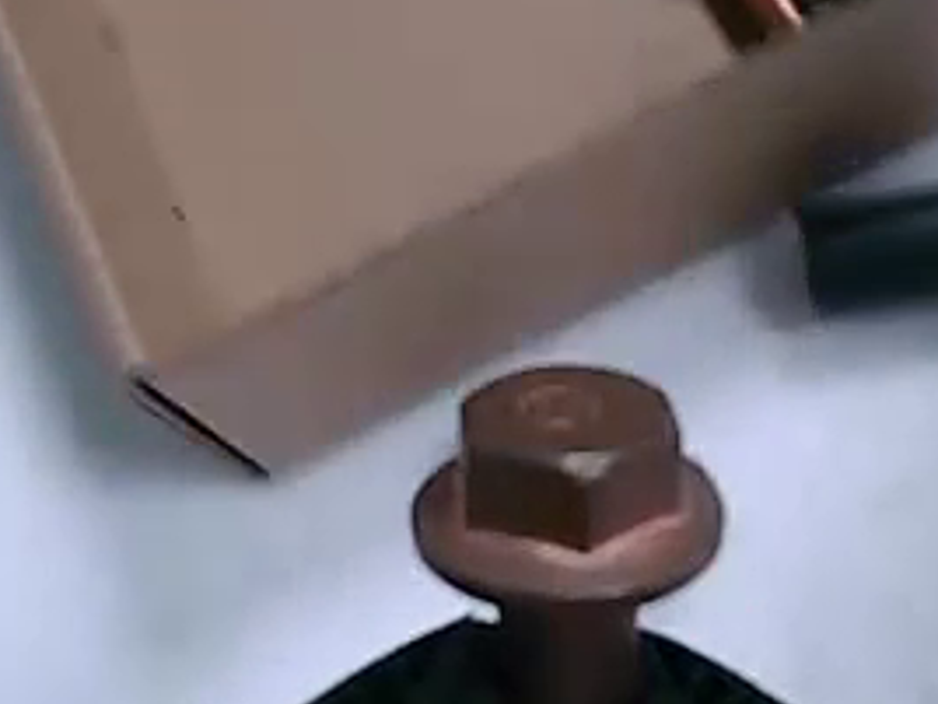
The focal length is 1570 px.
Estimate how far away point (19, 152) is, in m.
0.312
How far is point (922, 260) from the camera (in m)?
0.264
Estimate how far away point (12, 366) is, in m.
0.296
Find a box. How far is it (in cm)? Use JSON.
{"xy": [561, 222], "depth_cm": 26.1}
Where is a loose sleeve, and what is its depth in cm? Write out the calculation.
Location: (904, 243)
Endpoints: (905, 190), (917, 301)
Span in the image = √((917 − 905)² + (301 − 190)²) = 112 px
Actual span ≈ 1.9 cm
Depth = focal length × actual span / span in the image = 1570 × 1.9 / 112 = 26.6 cm
